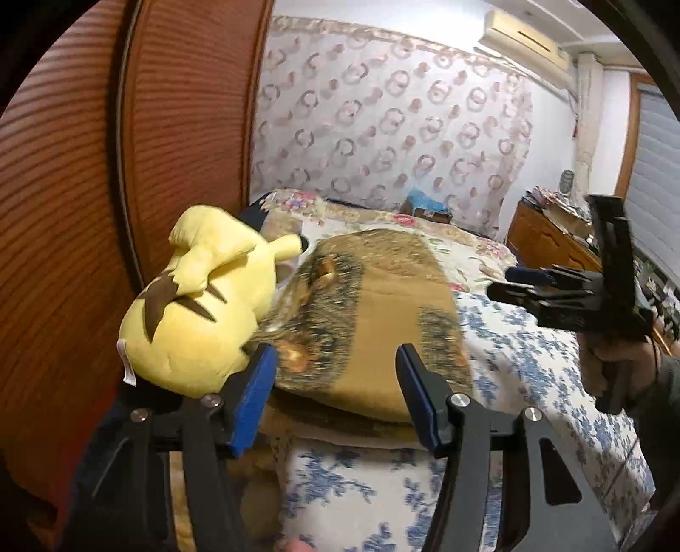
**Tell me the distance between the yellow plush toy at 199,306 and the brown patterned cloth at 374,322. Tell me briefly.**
Straight line: 0.25 m.

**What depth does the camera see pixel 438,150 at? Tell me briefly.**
Around 1.71 m.

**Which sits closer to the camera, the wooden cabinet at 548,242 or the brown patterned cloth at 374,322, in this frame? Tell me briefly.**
Closer: the brown patterned cloth

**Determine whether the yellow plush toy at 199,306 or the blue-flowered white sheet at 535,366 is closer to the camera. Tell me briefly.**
Should be the blue-flowered white sheet.

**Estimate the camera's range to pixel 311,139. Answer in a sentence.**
I'd say 1.74 m.

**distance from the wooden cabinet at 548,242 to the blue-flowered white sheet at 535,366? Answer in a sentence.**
My estimate is 1.81 m.

